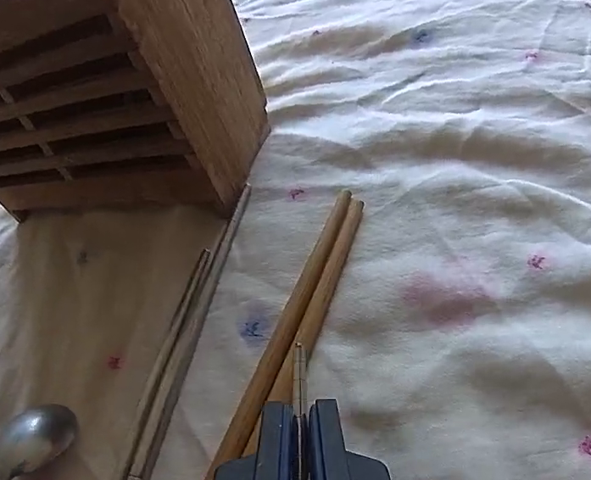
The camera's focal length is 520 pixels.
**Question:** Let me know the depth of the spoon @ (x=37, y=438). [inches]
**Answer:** 6.3

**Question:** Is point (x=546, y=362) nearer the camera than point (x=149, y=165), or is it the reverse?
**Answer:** point (x=546, y=362)

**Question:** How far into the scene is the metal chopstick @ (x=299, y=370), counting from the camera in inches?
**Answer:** 6.1

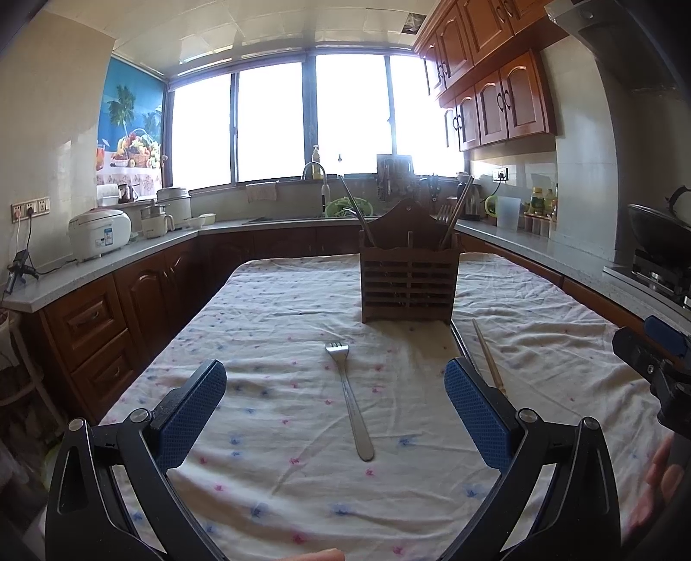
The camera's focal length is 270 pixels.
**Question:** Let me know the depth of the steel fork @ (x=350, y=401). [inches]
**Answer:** 9.6

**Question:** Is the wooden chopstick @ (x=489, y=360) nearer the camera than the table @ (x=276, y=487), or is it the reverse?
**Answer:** table

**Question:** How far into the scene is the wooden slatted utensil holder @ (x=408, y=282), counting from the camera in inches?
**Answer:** 14.8

